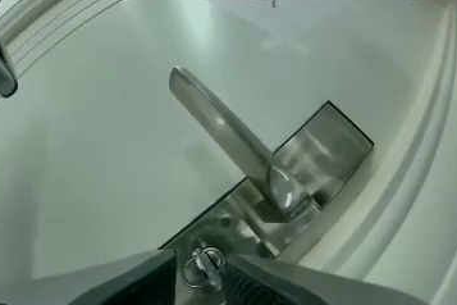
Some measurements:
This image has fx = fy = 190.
the polished lever handle camera depth = 11.5 centimetres.
the polished lever handle aperture needed = 2.1 centimetres.
